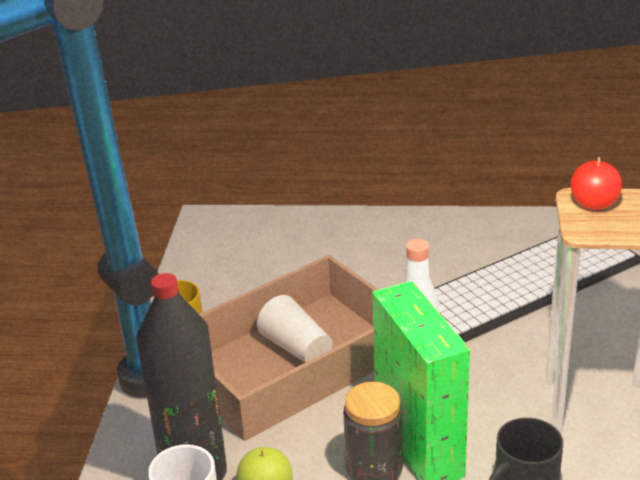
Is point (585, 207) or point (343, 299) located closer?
point (585, 207)

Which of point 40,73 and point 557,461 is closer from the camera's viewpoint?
point 557,461

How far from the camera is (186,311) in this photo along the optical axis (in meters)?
1.260

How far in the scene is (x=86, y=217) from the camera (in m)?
3.135

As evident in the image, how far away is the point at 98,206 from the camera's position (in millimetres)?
1380

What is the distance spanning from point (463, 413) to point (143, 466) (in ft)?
1.440

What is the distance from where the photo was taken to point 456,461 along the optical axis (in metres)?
1.357

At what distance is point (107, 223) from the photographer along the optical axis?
1.390m

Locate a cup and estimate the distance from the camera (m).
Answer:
(292,329), 1.557 m

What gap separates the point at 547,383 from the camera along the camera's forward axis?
59.98 inches

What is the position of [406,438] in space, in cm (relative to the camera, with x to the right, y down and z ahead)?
(11.3, 25.9, 138.6)

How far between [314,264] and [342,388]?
22.8cm

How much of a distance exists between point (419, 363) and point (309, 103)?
2.515 metres

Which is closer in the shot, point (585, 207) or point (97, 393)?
point (585, 207)

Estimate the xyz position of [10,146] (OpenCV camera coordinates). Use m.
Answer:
(-1.034, -0.312, 3.541)

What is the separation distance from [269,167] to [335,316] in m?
1.703

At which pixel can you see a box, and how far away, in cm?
(424, 379), 126.8 cm

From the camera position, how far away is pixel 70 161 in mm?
3432

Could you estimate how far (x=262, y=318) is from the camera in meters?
1.595
